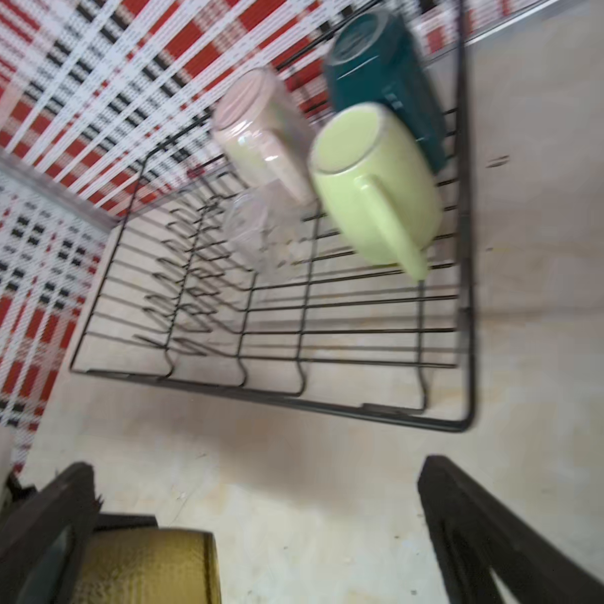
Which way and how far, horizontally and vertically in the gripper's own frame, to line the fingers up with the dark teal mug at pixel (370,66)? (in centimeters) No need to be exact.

right by 9, up by 12

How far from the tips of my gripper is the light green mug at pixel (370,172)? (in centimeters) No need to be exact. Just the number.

19

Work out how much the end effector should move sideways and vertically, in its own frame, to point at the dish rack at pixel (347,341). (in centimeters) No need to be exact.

right by 9, down by 9

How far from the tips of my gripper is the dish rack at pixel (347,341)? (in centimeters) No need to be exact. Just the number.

24

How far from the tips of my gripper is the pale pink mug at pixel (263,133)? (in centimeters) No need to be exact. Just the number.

28

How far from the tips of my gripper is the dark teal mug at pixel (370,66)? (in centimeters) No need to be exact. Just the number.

27

